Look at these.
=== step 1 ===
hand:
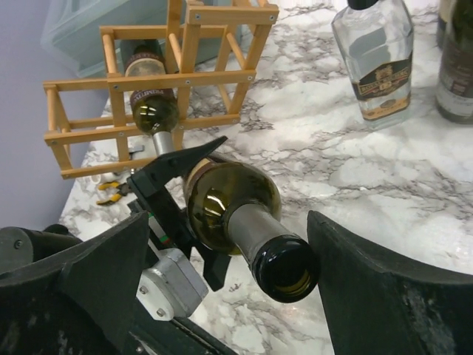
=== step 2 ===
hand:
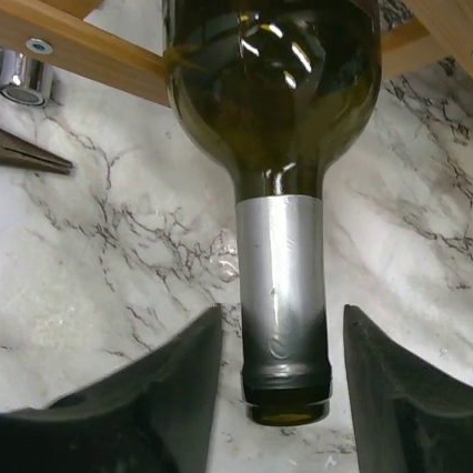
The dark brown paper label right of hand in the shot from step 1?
Yes.
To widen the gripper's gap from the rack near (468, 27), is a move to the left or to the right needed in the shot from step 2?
Left.
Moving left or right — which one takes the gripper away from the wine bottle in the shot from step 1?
Right.
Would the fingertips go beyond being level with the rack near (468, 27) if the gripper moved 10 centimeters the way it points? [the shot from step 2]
Yes.
